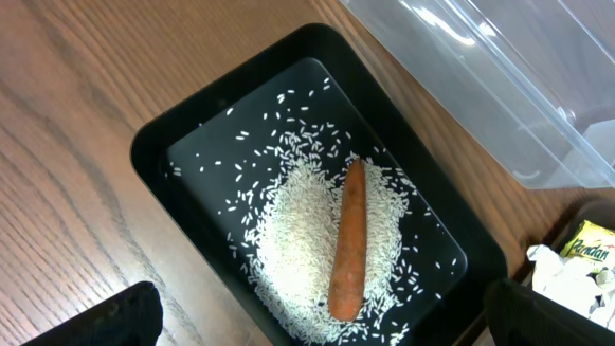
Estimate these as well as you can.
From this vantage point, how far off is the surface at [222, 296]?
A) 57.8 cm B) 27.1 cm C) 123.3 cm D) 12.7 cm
B) 27.1 cm

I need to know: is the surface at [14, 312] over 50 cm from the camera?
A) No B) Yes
A) No

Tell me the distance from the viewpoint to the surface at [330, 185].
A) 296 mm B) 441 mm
A) 296 mm

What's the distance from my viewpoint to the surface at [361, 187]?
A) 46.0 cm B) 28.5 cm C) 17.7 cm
B) 28.5 cm

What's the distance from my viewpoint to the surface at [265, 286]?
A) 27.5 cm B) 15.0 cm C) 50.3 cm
A) 27.5 cm

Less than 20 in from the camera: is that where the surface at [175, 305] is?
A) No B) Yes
B) Yes

